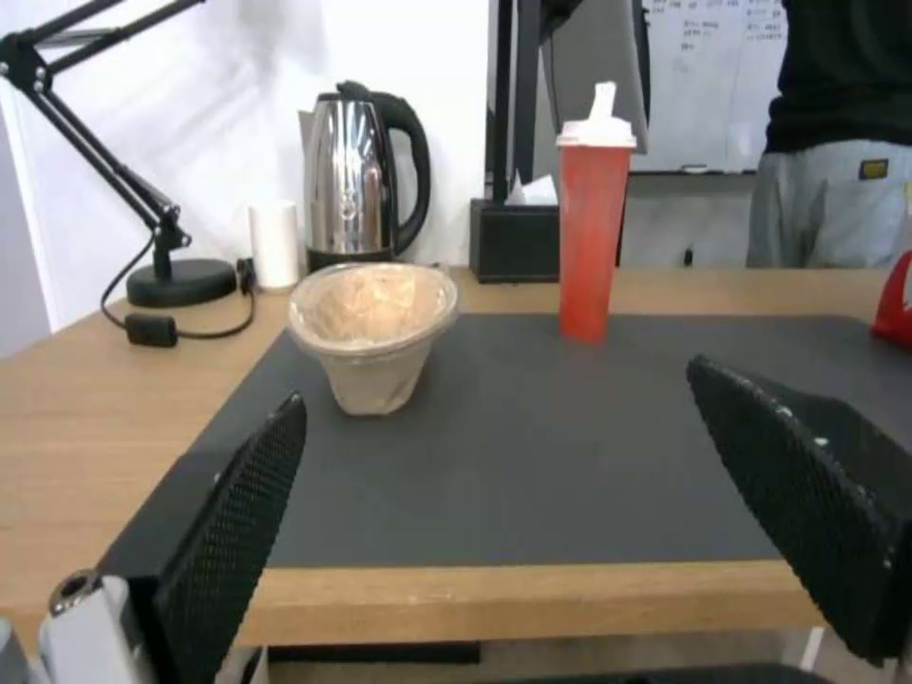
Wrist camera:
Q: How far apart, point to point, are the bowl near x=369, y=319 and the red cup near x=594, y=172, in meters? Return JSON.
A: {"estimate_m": 0.270}
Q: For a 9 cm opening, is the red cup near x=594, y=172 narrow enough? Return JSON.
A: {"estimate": true}
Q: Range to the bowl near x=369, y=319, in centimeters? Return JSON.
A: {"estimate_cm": 49.6}
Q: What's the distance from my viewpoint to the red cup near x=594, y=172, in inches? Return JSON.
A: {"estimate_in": 19.5}
